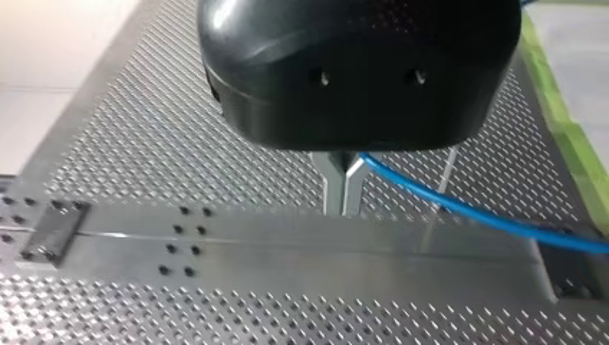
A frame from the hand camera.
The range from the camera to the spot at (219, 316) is 47.9 cm.
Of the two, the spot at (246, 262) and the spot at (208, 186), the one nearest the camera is the spot at (246, 262).
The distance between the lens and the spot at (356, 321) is 47.6 cm.
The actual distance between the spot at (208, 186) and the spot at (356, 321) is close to 27.6 cm.
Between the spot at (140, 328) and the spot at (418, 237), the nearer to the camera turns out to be the spot at (140, 328).
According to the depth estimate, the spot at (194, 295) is 49.5 cm from the camera.
